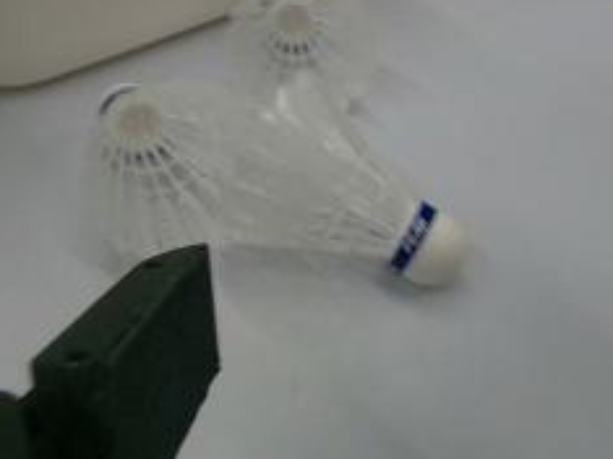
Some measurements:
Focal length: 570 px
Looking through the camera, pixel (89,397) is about 67 millimeters away.
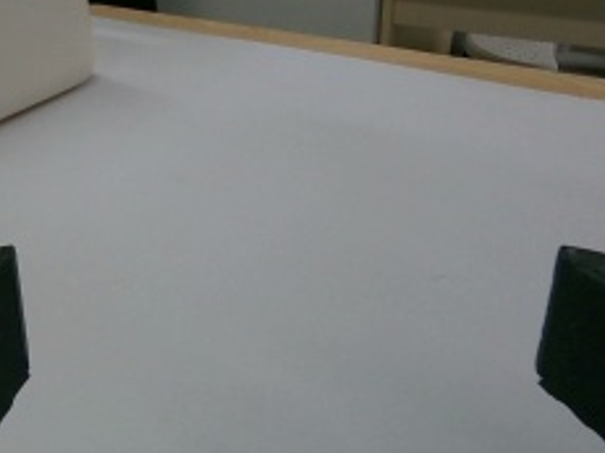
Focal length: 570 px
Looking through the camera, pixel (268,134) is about 359 millimeters away.
